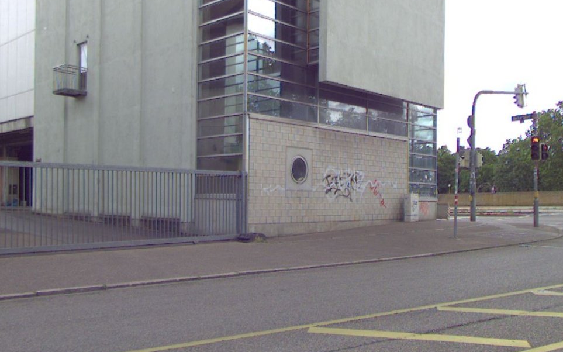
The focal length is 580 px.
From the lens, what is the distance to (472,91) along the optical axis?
27197 millimetres

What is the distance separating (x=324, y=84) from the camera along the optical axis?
20.6 m

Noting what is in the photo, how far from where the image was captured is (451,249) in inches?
558

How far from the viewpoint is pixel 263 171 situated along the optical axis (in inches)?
715

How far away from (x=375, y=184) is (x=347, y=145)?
2.27m

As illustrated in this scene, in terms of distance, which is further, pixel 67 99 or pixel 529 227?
pixel 67 99

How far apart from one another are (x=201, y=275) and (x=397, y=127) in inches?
638

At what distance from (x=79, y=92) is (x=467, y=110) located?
684 inches

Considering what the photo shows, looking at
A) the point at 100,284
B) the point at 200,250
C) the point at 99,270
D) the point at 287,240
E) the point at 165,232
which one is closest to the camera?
the point at 100,284

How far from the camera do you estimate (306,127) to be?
19772mm

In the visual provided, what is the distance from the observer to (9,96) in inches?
1279

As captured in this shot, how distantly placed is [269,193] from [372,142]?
6.18m

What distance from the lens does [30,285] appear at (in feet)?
28.5

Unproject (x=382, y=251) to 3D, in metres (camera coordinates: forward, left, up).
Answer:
(13.85, -2.39, -1.72)

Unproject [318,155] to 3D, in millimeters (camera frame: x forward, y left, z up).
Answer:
(20318, -1290, 673)

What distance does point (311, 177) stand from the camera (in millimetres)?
19979

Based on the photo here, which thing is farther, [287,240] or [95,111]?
[95,111]

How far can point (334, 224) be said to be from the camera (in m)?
20.4

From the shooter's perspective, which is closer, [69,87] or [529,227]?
[529,227]

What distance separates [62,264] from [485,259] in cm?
830

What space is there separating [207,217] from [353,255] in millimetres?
6693

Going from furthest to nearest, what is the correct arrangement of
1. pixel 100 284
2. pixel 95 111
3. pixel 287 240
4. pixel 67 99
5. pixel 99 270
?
pixel 67 99 → pixel 95 111 → pixel 287 240 → pixel 99 270 → pixel 100 284

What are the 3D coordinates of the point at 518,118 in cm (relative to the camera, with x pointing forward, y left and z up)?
(2153, -857, 199)
